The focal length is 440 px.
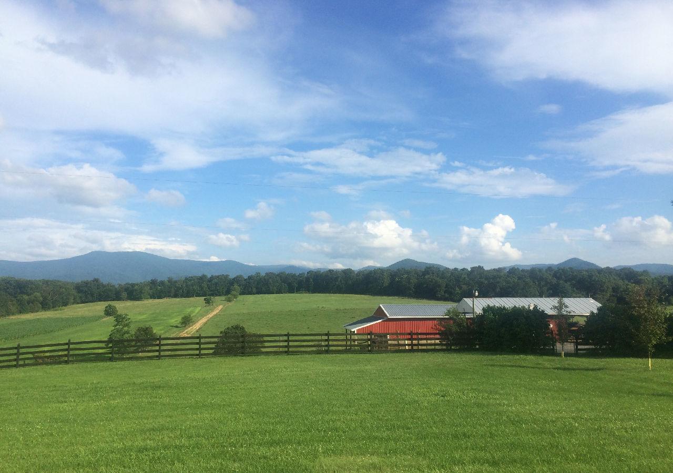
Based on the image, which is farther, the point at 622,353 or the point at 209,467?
the point at 622,353

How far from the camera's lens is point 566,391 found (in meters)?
11.2

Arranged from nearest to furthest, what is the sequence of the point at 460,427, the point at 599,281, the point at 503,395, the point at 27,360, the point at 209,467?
the point at 209,467, the point at 460,427, the point at 503,395, the point at 27,360, the point at 599,281

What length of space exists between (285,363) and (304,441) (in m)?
12.7

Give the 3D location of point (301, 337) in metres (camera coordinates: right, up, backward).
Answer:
(-4.32, -12.50, -54.03)

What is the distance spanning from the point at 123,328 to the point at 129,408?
3753cm

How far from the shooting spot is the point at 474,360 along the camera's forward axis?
759 inches

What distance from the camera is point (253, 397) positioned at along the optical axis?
35.6ft

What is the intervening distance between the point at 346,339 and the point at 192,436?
17364 millimetres

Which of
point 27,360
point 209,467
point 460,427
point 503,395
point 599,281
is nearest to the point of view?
point 209,467

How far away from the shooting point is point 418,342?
82.8 ft

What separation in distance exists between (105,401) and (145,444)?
192 inches

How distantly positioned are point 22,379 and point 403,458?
16.9m

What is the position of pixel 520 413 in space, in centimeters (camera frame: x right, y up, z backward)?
(352, -339, -836)

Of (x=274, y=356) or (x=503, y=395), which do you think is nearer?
(x=503, y=395)

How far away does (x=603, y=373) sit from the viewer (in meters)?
15.0

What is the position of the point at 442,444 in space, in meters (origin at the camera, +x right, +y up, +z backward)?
(1.60, -3.14, -6.61)

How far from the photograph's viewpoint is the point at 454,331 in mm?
25953

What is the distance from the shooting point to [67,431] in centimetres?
816

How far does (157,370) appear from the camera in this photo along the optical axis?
57.8 ft

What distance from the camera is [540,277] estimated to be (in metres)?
77.0

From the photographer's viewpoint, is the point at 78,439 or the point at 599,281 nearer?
the point at 78,439

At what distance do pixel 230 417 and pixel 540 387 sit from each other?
8.25m
